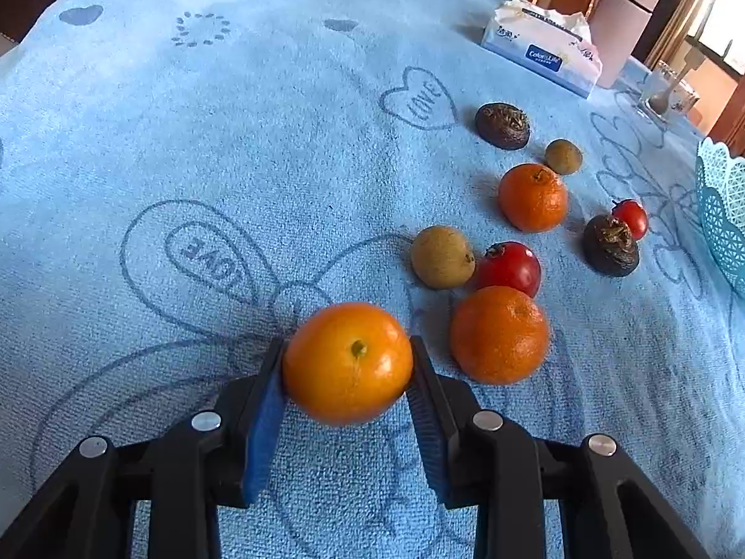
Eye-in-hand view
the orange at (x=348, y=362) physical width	36mm.
